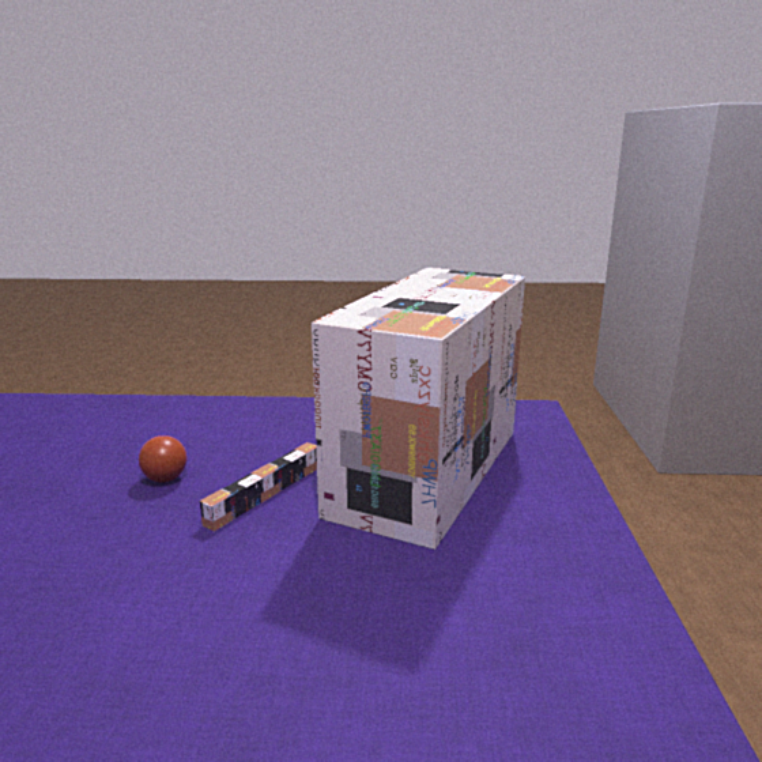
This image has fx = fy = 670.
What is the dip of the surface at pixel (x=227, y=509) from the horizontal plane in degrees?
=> ~90 degrees
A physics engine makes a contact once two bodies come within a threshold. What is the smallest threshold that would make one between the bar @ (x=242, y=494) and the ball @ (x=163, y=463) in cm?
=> ~6.4 centimetres
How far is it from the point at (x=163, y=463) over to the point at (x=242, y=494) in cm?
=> ~8.2 centimetres
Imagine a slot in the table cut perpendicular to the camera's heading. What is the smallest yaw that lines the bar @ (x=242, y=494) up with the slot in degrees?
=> ~55 degrees
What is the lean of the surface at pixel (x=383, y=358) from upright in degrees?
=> ~0 degrees
